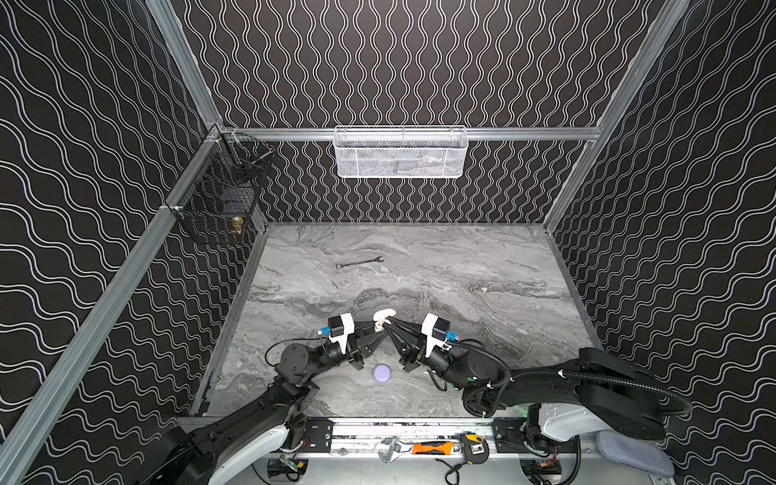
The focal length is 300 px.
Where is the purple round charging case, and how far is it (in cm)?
(382, 372), 85.3 cm
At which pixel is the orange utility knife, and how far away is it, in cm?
(448, 448), 73.5 cm
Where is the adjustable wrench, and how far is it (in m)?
(386, 448), 0.740 m
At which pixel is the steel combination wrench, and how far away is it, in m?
(377, 258), 1.122 m
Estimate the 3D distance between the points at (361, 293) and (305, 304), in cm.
18.8
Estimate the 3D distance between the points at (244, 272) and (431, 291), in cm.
70.2
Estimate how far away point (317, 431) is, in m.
0.761
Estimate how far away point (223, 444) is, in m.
0.470
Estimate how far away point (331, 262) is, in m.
1.110
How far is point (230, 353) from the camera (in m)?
0.901
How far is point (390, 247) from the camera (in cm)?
116.0
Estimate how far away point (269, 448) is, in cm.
61.0
